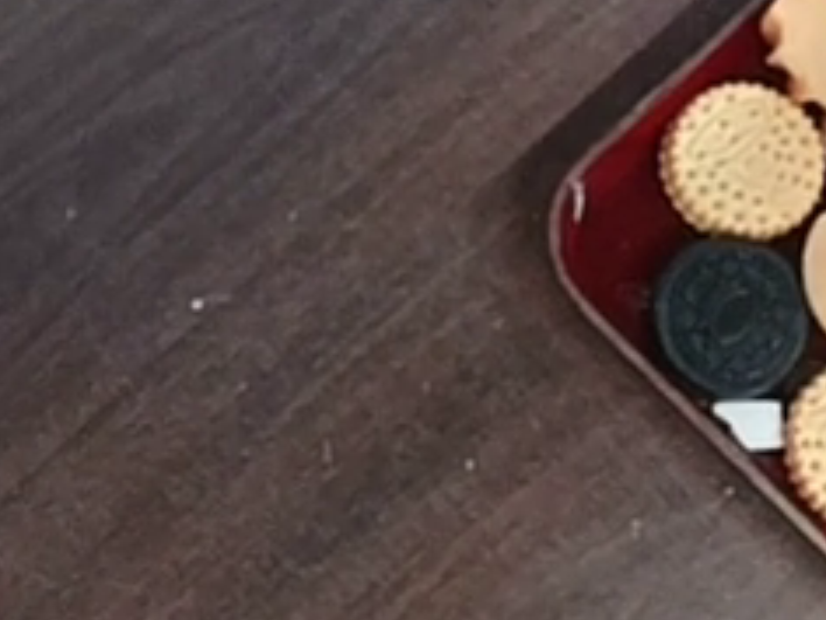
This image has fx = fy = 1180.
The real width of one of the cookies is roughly 5.0cm.
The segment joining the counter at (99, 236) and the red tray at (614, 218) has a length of 15.3cm.
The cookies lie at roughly 34.1cm from the camera.
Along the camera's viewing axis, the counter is 33.4cm out.
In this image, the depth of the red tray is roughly 34.3cm.
